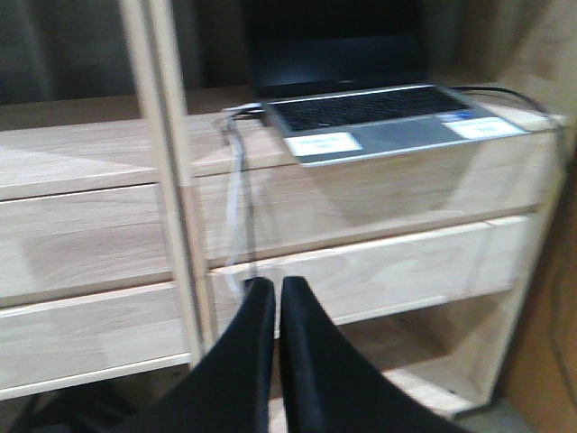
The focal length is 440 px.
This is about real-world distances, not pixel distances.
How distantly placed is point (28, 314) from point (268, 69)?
473 mm

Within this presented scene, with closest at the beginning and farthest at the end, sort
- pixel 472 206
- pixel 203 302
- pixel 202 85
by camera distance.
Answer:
pixel 203 302, pixel 472 206, pixel 202 85

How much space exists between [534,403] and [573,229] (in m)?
0.455

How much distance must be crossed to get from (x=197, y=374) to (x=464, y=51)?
0.948 metres

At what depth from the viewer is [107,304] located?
0.572m

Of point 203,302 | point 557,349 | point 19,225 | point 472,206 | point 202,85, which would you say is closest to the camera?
point 19,225

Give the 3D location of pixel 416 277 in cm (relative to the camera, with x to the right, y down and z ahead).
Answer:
(21.1, 12.1, 68.3)

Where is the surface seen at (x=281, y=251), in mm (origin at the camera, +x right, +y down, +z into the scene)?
(4, 76, 636)

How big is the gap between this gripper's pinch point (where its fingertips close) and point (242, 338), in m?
0.035

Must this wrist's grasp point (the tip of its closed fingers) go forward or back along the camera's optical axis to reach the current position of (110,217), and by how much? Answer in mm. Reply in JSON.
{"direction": "forward", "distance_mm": 399}

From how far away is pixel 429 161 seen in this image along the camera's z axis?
638mm

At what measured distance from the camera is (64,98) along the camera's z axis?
0.795 m

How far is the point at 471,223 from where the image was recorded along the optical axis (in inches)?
28.46

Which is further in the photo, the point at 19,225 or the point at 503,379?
the point at 503,379

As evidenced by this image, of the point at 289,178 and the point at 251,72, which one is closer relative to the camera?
the point at 289,178

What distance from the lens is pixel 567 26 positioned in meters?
0.649

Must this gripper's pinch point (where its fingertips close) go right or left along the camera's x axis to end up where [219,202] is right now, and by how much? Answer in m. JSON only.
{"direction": "left", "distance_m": 0.076}

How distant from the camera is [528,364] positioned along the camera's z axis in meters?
1.025

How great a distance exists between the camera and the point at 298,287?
0.369 ft

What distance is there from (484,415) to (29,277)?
1.070 meters

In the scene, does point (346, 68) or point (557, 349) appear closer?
point (346, 68)

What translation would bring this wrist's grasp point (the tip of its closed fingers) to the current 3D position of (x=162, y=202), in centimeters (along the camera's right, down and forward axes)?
(-14.0, -2.5, 41.7)

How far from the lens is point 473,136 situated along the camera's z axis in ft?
1.894

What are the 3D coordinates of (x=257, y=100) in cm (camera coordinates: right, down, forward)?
(-3.3, -15.0, 68.2)

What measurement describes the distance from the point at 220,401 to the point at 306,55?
710 millimetres

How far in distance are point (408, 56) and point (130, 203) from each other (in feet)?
1.726

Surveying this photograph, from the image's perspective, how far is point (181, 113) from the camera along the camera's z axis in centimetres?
47.5
